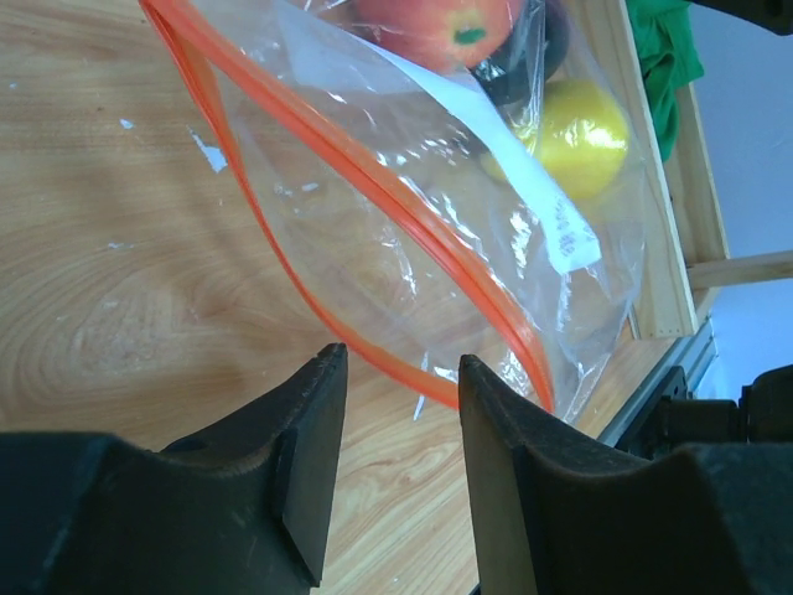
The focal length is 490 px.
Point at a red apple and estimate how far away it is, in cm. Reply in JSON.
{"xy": [441, 36], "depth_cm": 21.3}
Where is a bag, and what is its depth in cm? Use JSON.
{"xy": [411, 211], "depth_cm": 11.2}
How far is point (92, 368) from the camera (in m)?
0.138
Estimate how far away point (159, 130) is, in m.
0.160
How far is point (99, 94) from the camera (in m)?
0.148
